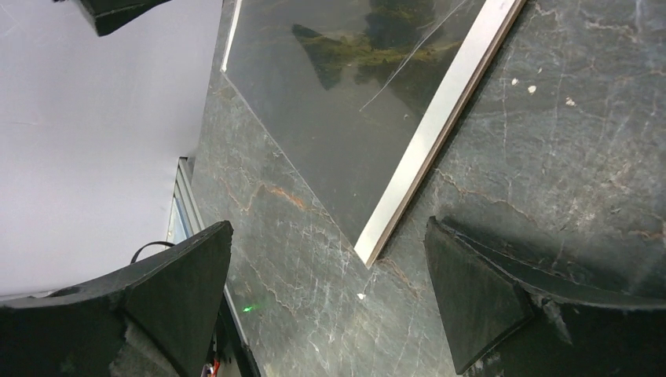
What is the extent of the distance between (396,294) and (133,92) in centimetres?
48.4

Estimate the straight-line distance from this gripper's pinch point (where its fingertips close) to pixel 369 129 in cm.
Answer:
6.5

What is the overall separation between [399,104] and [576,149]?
80 millimetres

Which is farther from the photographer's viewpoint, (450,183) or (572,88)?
(450,183)

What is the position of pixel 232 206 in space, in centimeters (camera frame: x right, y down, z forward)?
(-10.4, 1.7, 36.1)

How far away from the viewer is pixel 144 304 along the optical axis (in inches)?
3.11

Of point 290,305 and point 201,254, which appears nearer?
point 201,254

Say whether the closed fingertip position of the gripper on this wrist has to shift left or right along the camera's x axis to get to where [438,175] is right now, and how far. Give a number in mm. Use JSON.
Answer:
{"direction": "right", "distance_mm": 49}

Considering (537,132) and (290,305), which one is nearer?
(537,132)

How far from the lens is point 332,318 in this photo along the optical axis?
213mm

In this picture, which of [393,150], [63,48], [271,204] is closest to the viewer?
[393,150]

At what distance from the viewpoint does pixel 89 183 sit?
1.719 feet

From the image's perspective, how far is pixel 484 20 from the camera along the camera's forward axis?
13.1cm

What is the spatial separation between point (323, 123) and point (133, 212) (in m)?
0.506

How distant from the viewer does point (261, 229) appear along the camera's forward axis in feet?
0.993

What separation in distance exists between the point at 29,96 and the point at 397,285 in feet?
1.704

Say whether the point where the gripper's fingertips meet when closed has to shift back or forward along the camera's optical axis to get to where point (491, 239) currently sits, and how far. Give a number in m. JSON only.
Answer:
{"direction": "back", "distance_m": 0.019}

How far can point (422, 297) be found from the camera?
0.157 meters

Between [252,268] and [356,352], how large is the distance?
0.498 feet

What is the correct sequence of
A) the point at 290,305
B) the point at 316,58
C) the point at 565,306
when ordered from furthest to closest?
the point at 290,305
the point at 316,58
the point at 565,306

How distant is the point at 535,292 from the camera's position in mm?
72

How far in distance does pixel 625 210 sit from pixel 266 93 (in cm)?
25.9

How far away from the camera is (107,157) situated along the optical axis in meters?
0.516

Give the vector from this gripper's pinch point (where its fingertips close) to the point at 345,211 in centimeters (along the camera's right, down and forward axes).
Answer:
(1.0, -0.4, 5.3)

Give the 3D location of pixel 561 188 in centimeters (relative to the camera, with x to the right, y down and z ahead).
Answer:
(7.6, 0.0, 11.1)

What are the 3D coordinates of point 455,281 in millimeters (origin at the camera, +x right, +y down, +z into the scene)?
(41, 31, 113)

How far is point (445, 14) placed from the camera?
0.146 meters
